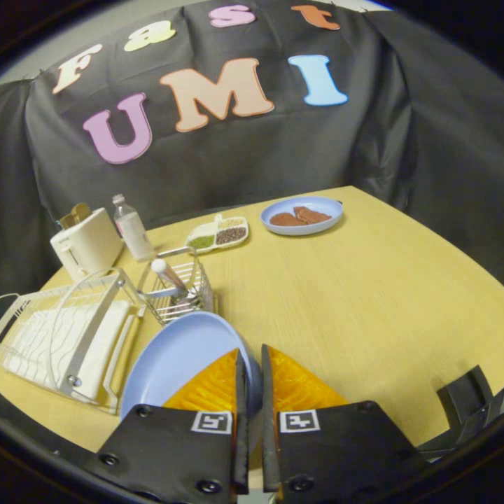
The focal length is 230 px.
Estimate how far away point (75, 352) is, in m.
0.175
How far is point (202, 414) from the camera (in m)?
0.066
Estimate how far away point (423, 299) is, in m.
0.259
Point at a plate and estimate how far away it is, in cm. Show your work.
Position in the image: (323, 205)
Edges: (261, 219), (342, 212)
Size in pixels = √((342 - 261)² + (219 - 212)²) = 81 px
Real size ≈ 19.8 cm
Depth = focal length × real size / size in pixels = 230 × 19.8 / 81 = 56.2 cm
